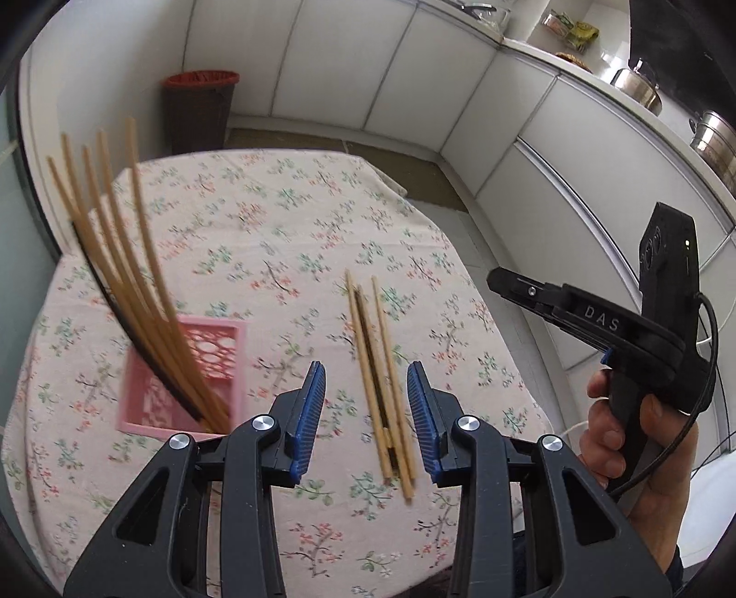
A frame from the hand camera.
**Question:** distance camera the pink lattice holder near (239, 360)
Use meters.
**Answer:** 0.150 m

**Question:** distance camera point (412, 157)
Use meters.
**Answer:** 1.250 m

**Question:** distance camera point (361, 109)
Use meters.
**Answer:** 0.989 m

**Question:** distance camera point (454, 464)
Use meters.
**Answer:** 0.065 m

